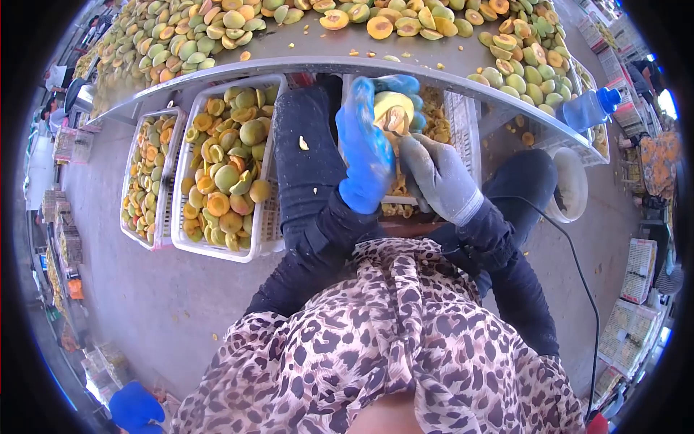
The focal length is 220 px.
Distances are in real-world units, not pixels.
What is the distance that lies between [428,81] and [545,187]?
1.093 feet

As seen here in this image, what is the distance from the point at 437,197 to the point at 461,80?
26.9cm

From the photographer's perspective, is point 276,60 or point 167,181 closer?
point 276,60

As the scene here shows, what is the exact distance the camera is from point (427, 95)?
70.1 cm

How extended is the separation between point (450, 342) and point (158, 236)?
2.702 feet

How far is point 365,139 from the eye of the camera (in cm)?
19.1

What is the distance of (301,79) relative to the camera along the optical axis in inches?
27.20

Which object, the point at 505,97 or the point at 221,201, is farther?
the point at 221,201

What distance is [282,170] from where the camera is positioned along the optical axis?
15.53 inches

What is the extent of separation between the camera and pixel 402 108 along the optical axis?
0.694ft

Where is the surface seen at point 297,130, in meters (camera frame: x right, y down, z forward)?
(-0.097, -0.150, 0.371)

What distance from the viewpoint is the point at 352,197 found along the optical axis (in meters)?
0.23

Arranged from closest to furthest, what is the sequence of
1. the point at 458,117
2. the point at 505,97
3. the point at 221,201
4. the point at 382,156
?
the point at 382,156, the point at 505,97, the point at 221,201, the point at 458,117

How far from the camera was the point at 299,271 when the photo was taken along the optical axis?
0.25 meters

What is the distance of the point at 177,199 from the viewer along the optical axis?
530 millimetres

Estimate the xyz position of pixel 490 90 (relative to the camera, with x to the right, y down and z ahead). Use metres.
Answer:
(0.259, -0.232, 0.310)

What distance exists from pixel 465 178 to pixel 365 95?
13.3cm

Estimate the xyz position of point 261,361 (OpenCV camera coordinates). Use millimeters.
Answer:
(-79, 128, 151)

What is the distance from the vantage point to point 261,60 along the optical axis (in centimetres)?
34.1

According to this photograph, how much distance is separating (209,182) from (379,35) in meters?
0.54

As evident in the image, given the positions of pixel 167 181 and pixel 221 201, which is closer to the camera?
pixel 221 201

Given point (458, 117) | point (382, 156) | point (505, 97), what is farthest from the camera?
point (458, 117)

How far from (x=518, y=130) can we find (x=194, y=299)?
167.3cm
